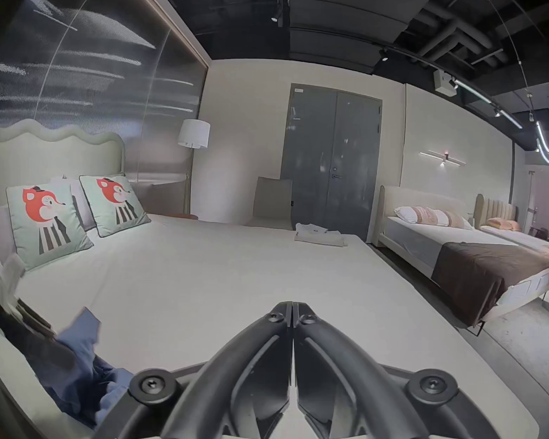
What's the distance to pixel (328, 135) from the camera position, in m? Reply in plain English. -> The camera sees pixel (328, 135) at a depth of 2.685 m.
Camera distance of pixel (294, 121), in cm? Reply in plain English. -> The camera is separated from pixel (294, 121) by 267.5 cm.
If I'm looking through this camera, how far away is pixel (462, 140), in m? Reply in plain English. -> From where the picture was taken, pixel (462, 140) is about 2.410 m away.
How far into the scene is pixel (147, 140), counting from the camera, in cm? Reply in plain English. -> In camera coordinates, pixel (147, 140) has a depth of 177.2 cm.
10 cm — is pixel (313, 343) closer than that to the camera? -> yes
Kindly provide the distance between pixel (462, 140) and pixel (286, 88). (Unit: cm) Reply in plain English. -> The distance of pixel (462, 140) from pixel (286, 88) is about 338.5 cm.
